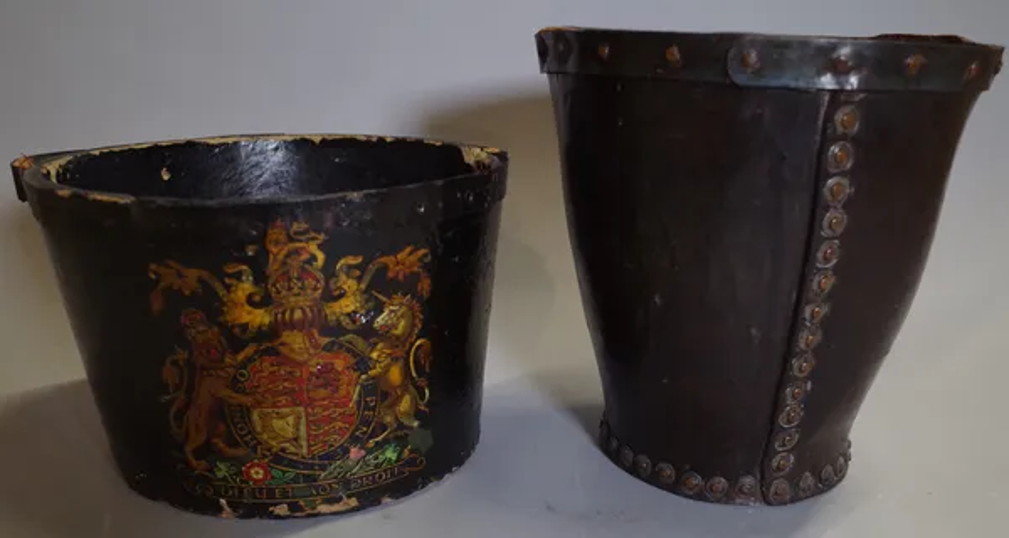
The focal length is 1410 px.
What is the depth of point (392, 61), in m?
1.13
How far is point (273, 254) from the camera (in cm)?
77.3
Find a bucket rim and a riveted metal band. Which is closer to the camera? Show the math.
Bucket rim: pixel (54, 160), depth ≈ 89.3 cm
Riveted metal band: pixel (776, 59), depth ≈ 73.6 cm
Comparison: 73.6 < 89.3
Closer: riveted metal band
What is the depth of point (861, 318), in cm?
81.2
